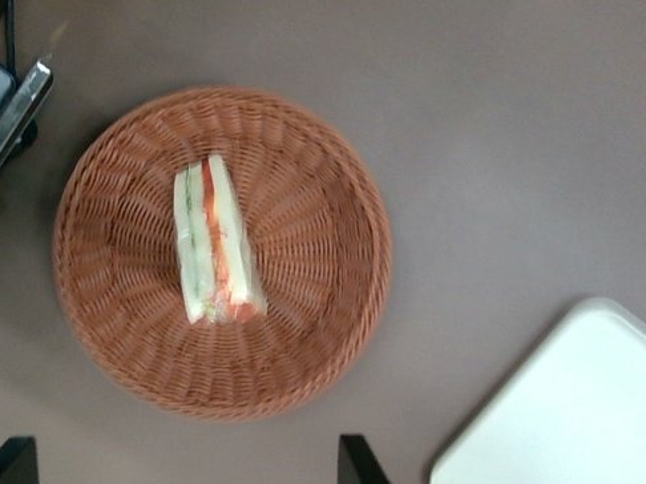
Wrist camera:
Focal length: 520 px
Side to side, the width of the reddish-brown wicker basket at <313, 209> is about 0.288 m.
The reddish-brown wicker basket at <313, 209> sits 0.471 m from the camera.
